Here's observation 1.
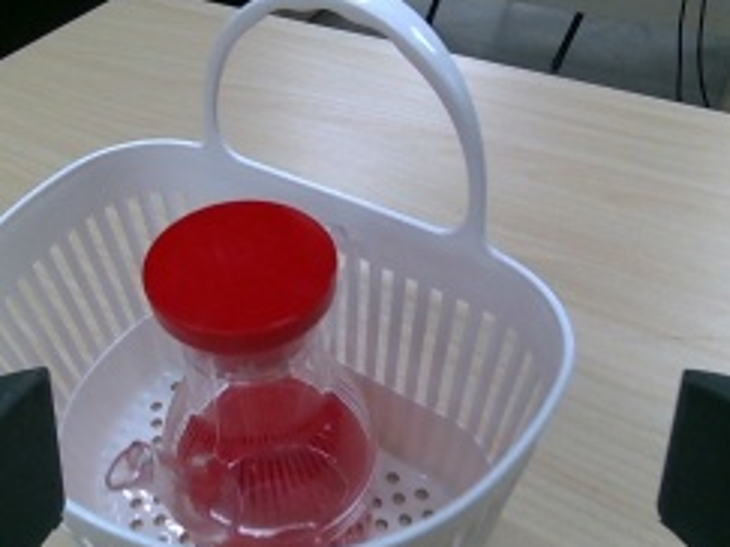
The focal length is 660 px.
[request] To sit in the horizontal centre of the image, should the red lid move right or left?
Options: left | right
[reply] right
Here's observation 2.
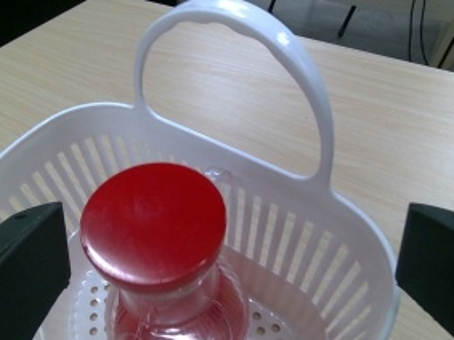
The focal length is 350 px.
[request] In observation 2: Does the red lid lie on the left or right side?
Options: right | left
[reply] left
